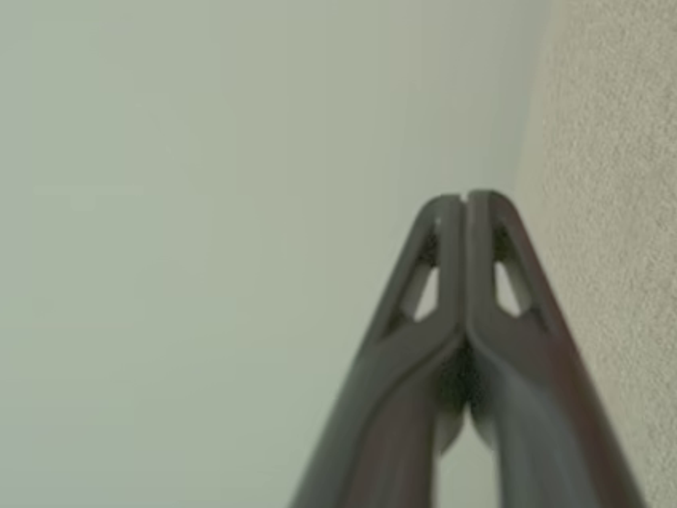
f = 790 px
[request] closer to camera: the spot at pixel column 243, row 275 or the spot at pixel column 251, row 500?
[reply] the spot at pixel column 243, row 275
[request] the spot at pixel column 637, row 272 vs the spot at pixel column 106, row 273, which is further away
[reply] I think the spot at pixel column 106, row 273.
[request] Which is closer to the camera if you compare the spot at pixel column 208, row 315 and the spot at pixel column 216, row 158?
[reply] The nearer one is the spot at pixel column 216, row 158.
